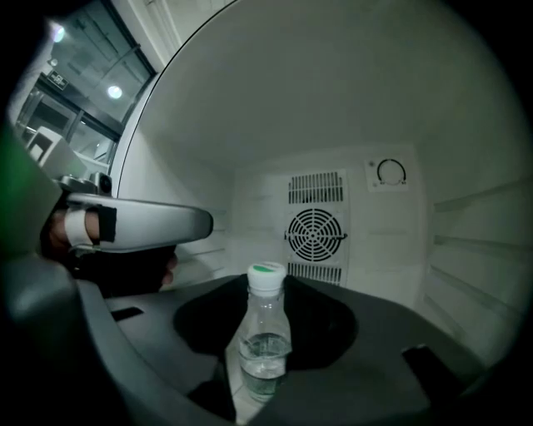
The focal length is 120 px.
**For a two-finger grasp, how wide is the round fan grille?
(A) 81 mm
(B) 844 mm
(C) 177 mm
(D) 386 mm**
(A)

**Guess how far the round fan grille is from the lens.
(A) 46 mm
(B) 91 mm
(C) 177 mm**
(C)

